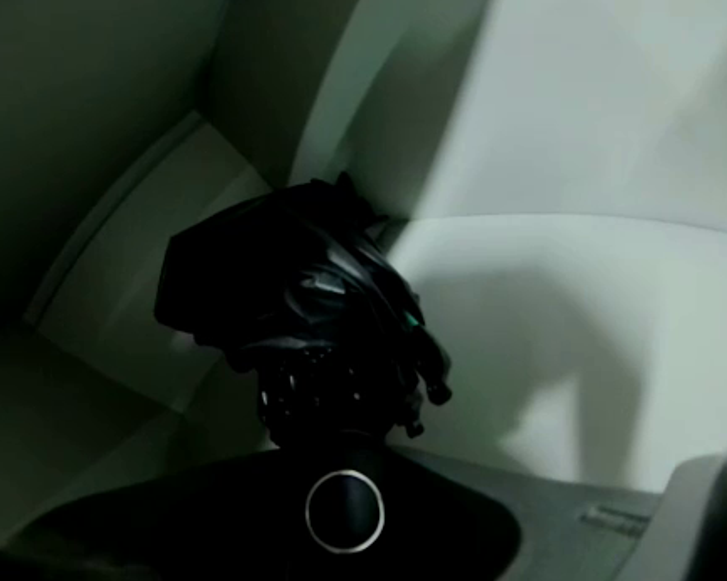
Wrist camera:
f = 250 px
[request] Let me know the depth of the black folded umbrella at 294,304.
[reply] Its depth is about 3 in.
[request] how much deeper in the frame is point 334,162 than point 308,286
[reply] Around 4 in, I think.
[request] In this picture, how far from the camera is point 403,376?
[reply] Depth: 4 in.
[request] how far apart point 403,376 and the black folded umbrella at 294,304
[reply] Approximately 2 in.
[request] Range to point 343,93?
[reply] Estimated at 6 in.
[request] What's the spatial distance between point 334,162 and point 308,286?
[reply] Just about 6 in.
